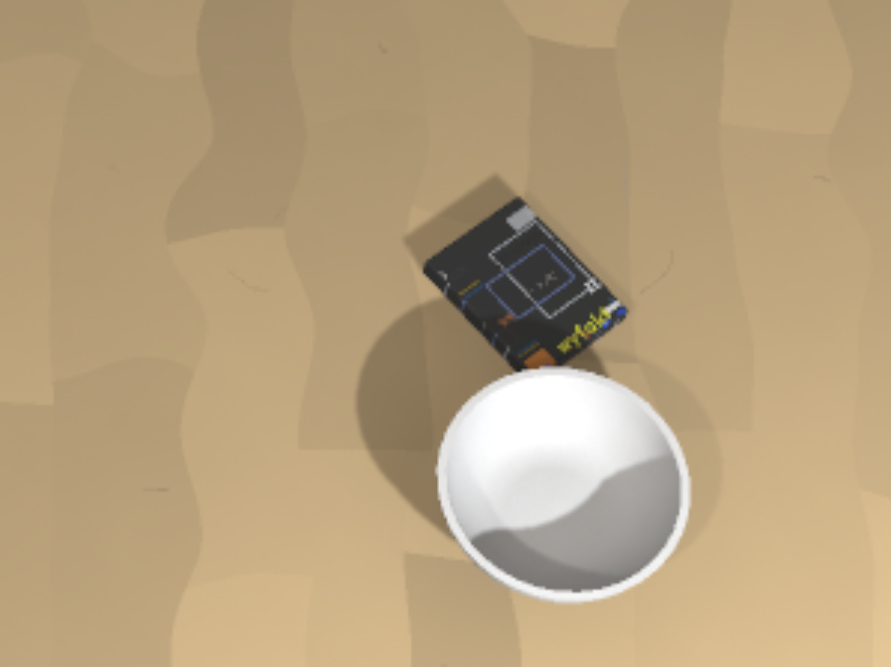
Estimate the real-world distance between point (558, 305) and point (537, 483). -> approximately 6.8 centimetres
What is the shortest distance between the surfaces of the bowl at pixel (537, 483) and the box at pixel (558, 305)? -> approximately 1.2 centimetres
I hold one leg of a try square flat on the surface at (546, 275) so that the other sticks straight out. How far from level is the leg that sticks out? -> approximately 90°
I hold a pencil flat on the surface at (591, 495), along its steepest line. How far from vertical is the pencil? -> approximately 89°
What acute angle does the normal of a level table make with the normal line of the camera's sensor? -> approximately 29°
